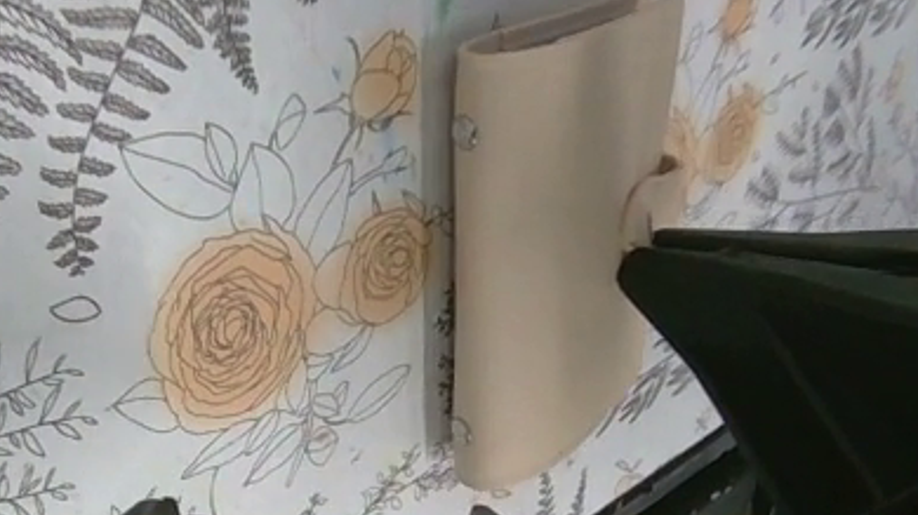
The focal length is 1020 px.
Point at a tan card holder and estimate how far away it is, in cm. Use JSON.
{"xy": [568, 191], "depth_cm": 22.3}
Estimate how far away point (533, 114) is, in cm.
20.8
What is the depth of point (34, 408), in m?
0.170
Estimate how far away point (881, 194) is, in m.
0.405
